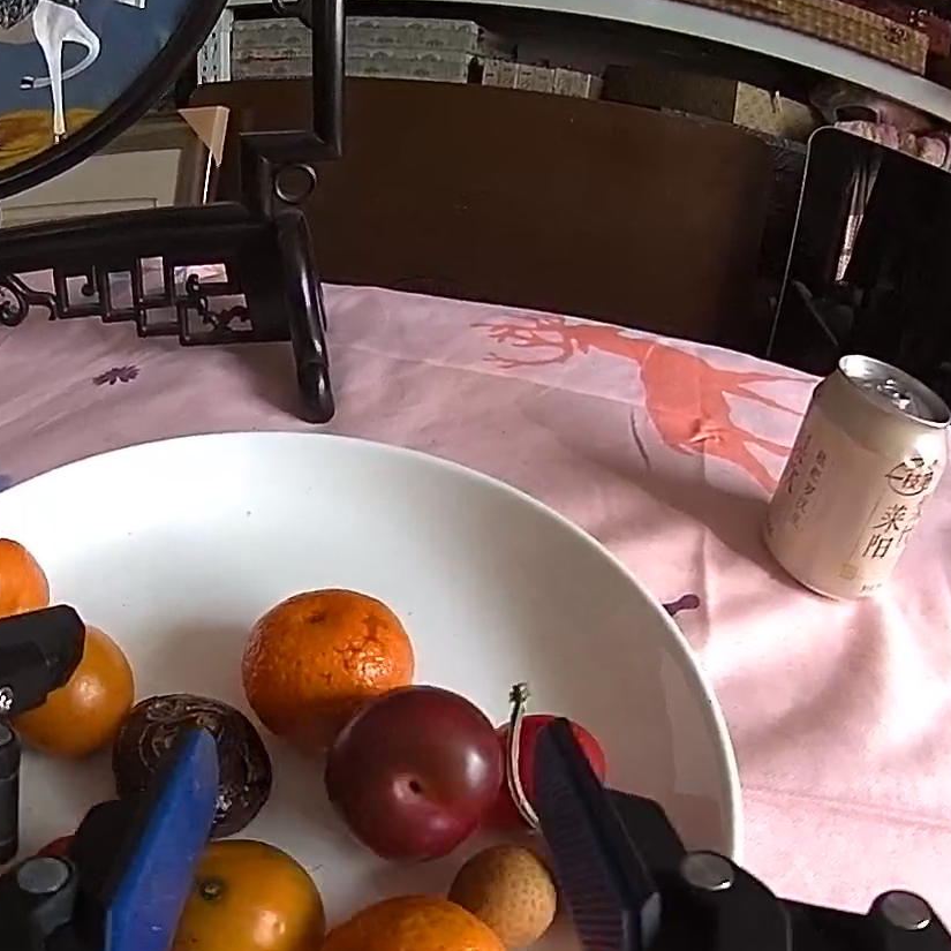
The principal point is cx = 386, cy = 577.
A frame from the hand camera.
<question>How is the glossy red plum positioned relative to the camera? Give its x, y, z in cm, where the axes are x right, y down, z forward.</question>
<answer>0.8, 4.5, 14.4</answer>
